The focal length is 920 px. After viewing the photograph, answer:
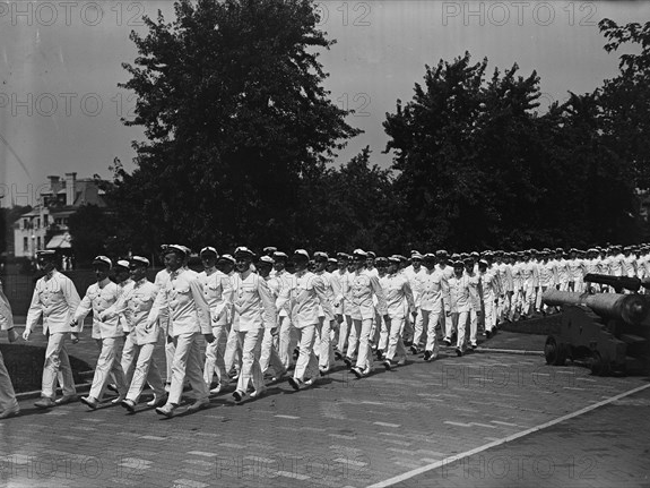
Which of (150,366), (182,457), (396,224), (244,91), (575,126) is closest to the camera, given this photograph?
(182,457)

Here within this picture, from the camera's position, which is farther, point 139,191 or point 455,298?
point 139,191

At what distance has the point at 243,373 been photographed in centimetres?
1223

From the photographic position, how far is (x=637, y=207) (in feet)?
136

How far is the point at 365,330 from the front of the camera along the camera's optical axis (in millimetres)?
14960

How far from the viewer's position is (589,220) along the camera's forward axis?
4251 centimetres

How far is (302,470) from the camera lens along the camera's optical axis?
26.4ft

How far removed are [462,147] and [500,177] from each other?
1864 millimetres

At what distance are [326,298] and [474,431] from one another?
4976mm

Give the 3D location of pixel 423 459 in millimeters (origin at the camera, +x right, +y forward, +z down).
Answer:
(898, 8397, 1960)

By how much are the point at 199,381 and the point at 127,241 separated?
22678mm

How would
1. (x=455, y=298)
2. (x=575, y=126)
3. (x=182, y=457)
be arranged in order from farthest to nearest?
(x=575, y=126) → (x=455, y=298) → (x=182, y=457)

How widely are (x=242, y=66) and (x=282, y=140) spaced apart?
2554 millimetres

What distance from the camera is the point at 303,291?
13930 millimetres

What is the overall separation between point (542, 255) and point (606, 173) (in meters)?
13.7

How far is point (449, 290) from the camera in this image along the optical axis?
18121 mm

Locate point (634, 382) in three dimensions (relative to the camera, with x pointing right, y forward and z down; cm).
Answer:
(452, 1341, 201)

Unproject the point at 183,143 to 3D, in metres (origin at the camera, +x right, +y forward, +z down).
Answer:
(-4.24, 27.62, -3.02)

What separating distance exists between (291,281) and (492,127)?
23940 millimetres

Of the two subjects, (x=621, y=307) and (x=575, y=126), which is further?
(x=575, y=126)

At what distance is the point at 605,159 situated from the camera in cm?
3776

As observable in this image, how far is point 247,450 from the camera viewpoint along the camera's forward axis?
353 inches

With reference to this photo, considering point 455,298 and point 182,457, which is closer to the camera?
point 182,457
